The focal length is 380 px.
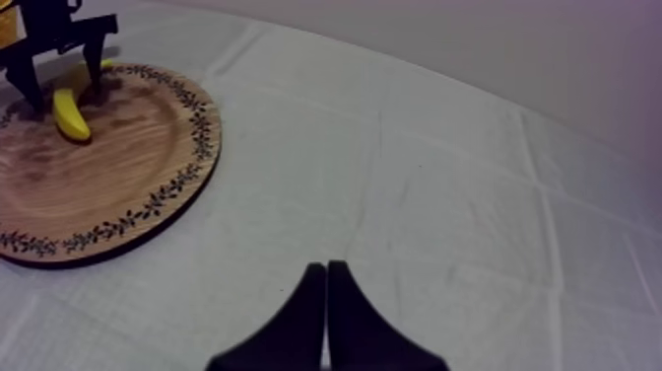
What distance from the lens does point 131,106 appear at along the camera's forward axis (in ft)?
1.230

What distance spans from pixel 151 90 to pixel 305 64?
0.721 ft

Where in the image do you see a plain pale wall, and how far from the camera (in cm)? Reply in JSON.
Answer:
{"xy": [511, 40], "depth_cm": 55.4}

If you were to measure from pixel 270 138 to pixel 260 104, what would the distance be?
0.064 m

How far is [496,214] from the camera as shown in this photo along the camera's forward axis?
39.6 centimetres

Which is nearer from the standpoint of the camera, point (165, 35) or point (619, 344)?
point (619, 344)

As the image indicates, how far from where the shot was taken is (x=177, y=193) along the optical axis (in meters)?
0.304

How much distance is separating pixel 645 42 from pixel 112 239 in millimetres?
814

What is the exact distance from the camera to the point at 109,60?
0.414 m

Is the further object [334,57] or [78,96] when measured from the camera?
[334,57]

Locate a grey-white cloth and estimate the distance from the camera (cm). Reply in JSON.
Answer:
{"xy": [444, 207], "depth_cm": 38.4}

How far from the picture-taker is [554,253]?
0.375 metres

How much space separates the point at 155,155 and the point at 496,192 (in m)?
0.371

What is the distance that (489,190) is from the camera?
1.380 feet

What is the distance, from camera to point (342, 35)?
1.977 feet

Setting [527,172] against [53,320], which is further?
[527,172]

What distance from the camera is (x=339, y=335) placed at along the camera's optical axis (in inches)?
3.12

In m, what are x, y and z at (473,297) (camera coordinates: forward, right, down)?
(0.314, 0.116, 0.097)

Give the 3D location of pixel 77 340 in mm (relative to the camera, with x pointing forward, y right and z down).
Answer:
(207, -187, 108)
